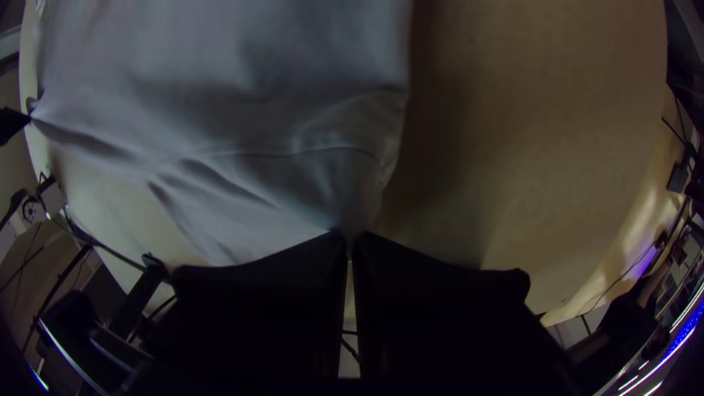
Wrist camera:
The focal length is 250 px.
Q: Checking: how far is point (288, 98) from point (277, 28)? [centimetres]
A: Approximately 3.9 centimetres.
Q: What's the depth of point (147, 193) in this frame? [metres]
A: Approximately 0.172 metres.
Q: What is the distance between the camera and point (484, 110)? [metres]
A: Approximately 0.136 metres.
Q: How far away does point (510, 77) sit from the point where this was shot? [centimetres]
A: Approximately 12.5 centimetres.
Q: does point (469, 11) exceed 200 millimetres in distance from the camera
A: No.
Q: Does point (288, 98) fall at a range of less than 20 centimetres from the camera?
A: Yes.
